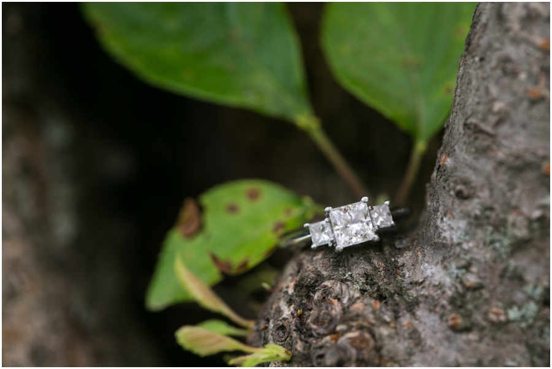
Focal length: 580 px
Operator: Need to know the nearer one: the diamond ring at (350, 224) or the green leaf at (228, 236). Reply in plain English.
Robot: The nearer one is the diamond ring.
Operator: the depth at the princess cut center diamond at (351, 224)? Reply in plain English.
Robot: Looks like 7.3 cm.
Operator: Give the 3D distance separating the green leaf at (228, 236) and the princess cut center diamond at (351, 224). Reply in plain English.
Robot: approx 3.6 cm
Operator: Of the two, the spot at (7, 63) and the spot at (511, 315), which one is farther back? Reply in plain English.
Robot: The more distant is the spot at (7, 63).
